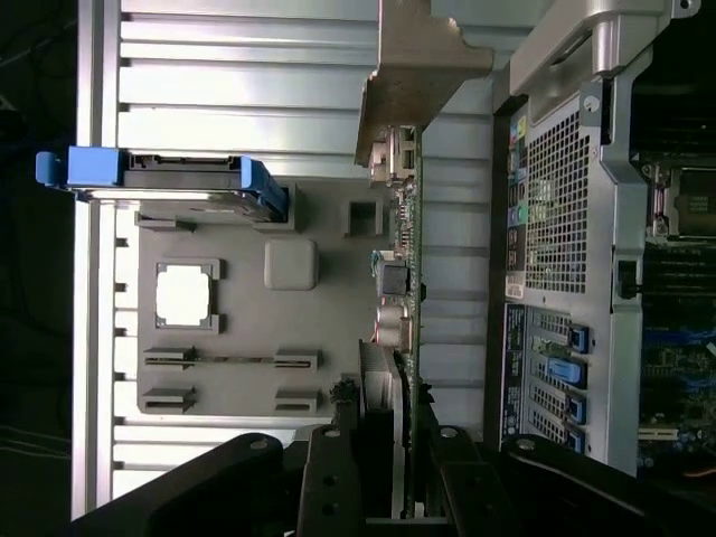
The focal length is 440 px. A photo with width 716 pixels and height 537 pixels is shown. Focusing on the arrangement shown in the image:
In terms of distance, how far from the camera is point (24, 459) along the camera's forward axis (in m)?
1.24

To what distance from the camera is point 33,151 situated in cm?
122.8

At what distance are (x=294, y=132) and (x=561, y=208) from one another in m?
0.23

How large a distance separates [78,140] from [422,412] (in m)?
0.40

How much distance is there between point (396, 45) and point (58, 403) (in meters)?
1.48

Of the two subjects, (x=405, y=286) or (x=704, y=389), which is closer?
(x=405, y=286)

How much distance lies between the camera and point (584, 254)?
0.26 meters

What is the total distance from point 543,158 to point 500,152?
0.07 meters

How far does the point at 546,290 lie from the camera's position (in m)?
0.30

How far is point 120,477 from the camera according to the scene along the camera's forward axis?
0.40 meters

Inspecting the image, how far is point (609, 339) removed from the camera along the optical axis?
0.749 ft

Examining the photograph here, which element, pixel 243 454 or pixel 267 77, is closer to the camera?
pixel 243 454

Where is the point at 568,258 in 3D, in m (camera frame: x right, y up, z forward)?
(0.133, 0.010, 0.276)

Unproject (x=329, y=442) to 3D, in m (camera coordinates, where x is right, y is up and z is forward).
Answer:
(-0.006, -0.040, 0.104)

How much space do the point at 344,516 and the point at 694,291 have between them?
0.42m

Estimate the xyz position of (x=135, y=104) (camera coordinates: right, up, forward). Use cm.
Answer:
(-19.8, 15.2, 39.1)

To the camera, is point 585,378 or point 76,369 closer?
point 585,378

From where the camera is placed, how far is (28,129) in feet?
4.04

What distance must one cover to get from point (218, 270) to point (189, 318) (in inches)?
1.85

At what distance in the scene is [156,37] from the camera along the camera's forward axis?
0.39 metres

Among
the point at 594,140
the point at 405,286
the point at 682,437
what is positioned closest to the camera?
the point at 405,286

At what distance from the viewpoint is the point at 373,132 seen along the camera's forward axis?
5.46 inches

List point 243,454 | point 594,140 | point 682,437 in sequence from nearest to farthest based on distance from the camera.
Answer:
point 243,454
point 594,140
point 682,437
